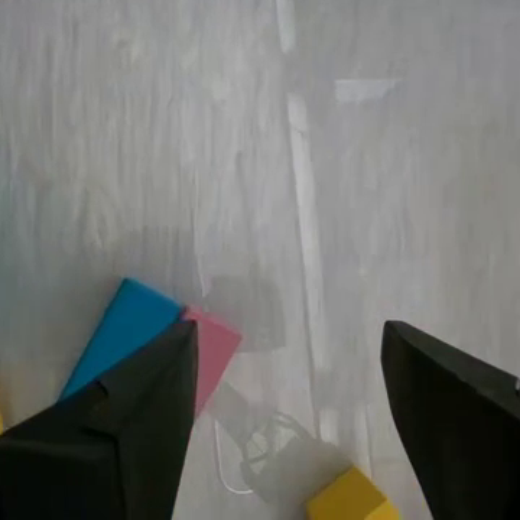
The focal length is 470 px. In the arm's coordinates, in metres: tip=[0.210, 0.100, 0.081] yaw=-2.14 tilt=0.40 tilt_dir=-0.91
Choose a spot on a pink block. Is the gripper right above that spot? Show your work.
Pink block: pixel (210, 347)
Spot straight below the gripper: (245, 306)
Error right in the picture ~ -0.015 m
Error up in the picture ~ -0.016 m
Picture right, in the arm's axes = (cos(yaw), sin(yaw)) = (cos(-2.14), sin(-2.14)) = (-0.539, -0.842)
Picture up, in the arm's axes = (-sin(yaw), cos(yaw)) = (0.842, -0.539)
Move = error right * picture right + error up * picture up = -0.015 * (-0.539, -0.842) + (-0.016) * (0.842, -0.539) = (-0.005, 0.021) m
New position = tip + move = (0.210, 0.100) + (-0.005, 0.021) = (0.205, 0.121) m
Length of the move = sqrt((-0.005)**2 + 0.021**2) = 0.022 m
Lined up (within 0.02 m)? 0.022 >= 0.02, so no
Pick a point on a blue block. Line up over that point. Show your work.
Blue block: pixel (119, 335)
Spot straight below the gripper: (245, 306)
Error right in the picture ~ -0.050 m
Error up in the picture ~ -0.009 m
Picture right, in the arm's axes = (cos(yaw), sin(yaw)) = (cos(-2.14), sin(-2.14)) = (-0.539, -0.842)
Picture up, in the arm's axes = (-sin(yaw), cos(yaw)) = (0.842, -0.539)
Move = error right * picture right + error up * picture up = -0.050 * (-0.539, -0.842) + (-0.009) * (0.842, -0.539) = (0.019, 0.047) m
New position = tip + move = (0.210, 0.100) + (0.019, 0.047) = (0.229, 0.147) m
Length of the move = sqrt(0.019**2 + 0.047**2) = 0.051 m
Already lined up (within 0.02 m)? 0.051 >= 0.02, so no
